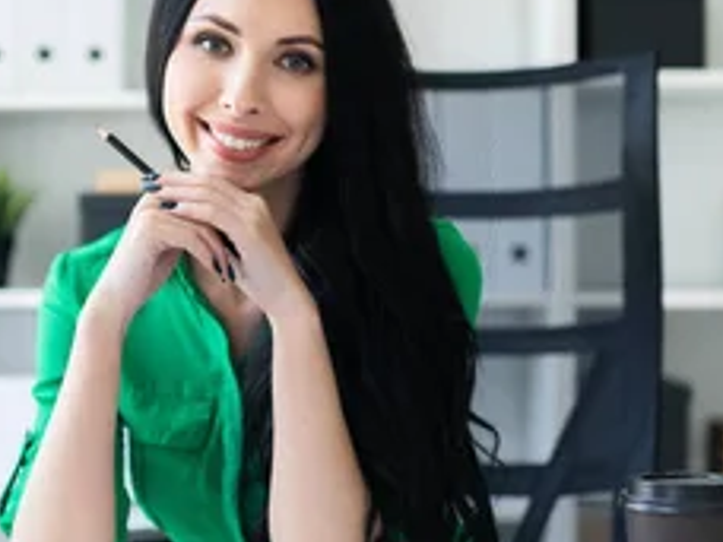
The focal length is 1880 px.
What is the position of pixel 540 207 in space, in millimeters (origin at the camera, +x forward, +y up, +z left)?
(2247, 73, -207)

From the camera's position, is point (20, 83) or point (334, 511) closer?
point (334, 511)

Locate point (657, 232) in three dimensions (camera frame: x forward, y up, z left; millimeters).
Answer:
(2142, 40, -326)

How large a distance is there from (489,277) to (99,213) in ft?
3.04

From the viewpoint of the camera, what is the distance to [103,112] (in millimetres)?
3305

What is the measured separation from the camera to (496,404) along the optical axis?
2125 millimetres

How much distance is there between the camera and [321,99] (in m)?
1.72

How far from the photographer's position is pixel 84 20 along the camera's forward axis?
3123mm

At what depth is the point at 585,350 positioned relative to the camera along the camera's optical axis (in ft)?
7.01

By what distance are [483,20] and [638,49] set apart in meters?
0.34

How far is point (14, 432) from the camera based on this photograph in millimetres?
3093

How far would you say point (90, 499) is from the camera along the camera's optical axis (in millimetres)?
1570

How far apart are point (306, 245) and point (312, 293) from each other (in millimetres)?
52

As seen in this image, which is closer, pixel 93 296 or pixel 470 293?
pixel 93 296

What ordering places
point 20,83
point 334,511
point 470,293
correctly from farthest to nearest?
1. point 20,83
2. point 470,293
3. point 334,511

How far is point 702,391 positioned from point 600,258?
4.31 ft

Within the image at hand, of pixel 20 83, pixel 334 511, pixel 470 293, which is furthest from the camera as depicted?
pixel 20 83

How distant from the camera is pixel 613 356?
2110 millimetres

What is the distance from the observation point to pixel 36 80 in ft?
10.2

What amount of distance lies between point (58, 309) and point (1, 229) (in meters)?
1.45

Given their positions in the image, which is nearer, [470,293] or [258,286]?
[258,286]

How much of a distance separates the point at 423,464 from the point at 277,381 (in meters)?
0.16

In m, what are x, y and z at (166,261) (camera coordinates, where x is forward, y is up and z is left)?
(1.63, 0.01, 0.17)
